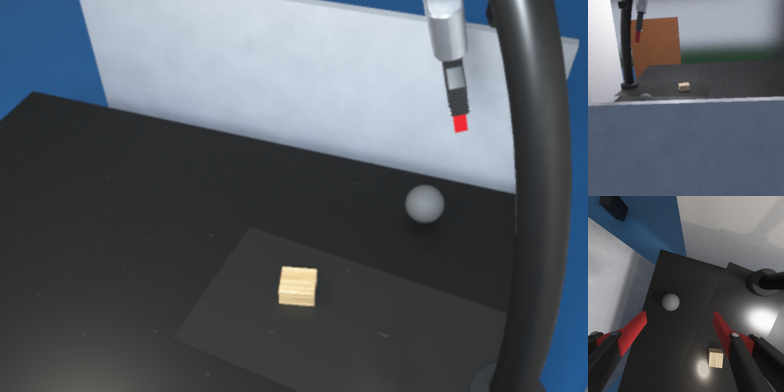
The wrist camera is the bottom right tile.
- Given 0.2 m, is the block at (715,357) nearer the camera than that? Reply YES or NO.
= NO.
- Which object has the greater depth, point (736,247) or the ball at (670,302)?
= point (736,247)
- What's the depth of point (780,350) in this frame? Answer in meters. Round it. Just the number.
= 0.35
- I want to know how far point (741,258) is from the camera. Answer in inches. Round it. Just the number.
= 29
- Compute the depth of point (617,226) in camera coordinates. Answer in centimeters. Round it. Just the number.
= 131
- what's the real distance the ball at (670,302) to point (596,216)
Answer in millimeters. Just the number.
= 1796
